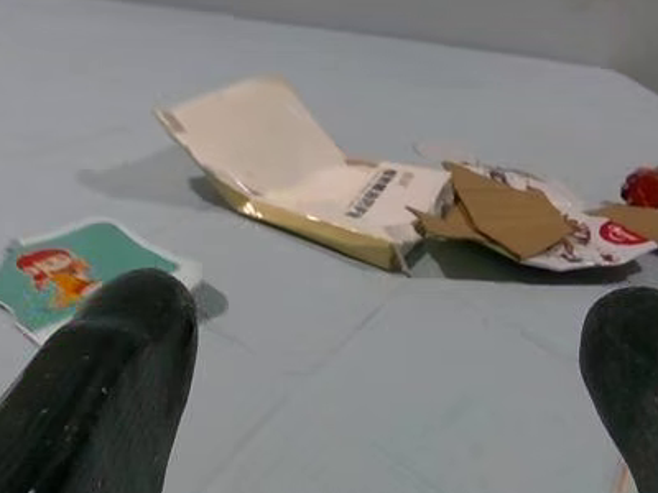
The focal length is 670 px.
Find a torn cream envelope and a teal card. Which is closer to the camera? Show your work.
Torn cream envelope: at (252, 135), depth: about 38.0 cm
Teal card: at (51, 271), depth: about 27.4 cm
Comparison: 27.4 < 38.0
Closer to the camera: teal card
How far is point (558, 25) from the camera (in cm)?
88.1
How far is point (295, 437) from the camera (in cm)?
22.3
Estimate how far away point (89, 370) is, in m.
0.069
